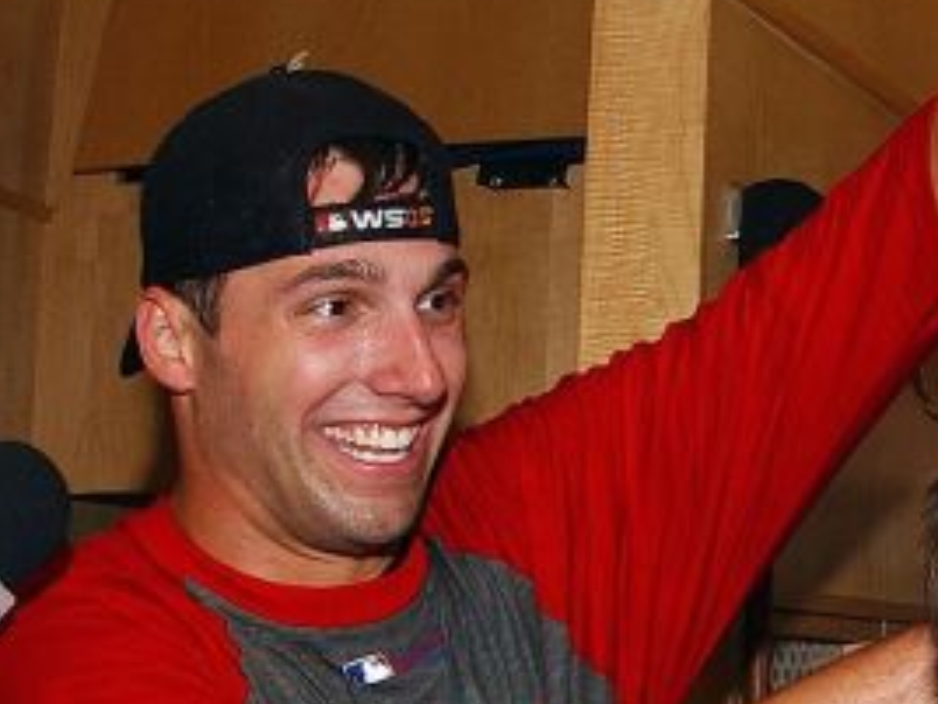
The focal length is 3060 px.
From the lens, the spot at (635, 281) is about 6.3 ft away.
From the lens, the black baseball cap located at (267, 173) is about 6.0 ft away.
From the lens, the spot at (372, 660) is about 6.0 ft away.
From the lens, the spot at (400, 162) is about 6.2 ft away.
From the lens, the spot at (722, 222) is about 6.4 ft away.
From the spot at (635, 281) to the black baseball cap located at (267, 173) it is 0.8 ft.
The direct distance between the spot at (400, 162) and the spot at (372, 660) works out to 1.0 ft.
